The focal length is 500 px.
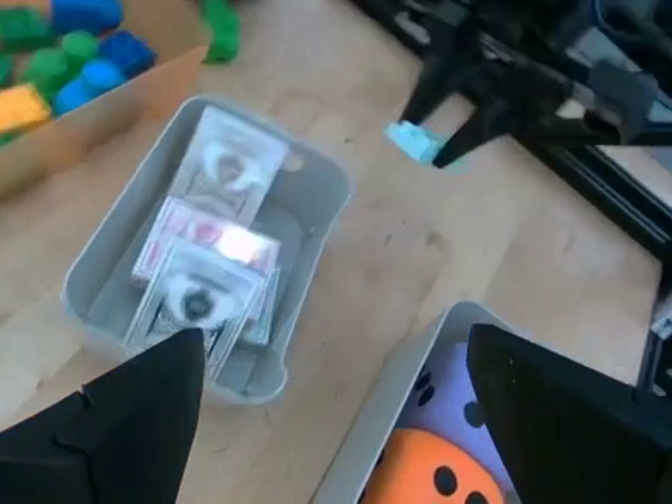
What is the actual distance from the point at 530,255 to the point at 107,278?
1.409 ft

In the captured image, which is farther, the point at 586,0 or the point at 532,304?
the point at 532,304

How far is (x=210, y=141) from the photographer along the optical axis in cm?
35.3

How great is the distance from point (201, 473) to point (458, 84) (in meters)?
0.311

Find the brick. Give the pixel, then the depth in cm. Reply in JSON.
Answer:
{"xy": [412, 142], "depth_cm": 32.8}

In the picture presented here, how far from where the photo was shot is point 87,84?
351 millimetres

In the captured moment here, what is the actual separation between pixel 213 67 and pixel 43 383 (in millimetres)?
327

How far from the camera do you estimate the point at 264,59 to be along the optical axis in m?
0.515

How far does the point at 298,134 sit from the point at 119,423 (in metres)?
0.445

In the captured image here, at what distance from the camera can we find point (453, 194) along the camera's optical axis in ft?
1.792

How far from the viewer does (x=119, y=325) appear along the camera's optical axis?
33.5 cm

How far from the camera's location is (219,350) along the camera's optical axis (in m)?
0.319

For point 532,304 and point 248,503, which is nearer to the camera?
point 248,503

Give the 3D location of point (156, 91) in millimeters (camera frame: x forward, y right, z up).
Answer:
(389, -145, 129)

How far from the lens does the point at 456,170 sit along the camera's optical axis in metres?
0.567

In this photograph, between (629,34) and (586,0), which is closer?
(586,0)

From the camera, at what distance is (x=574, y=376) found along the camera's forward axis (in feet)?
0.267

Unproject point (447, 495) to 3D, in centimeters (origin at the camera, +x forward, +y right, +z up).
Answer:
(30.0, 6.5, -14.4)
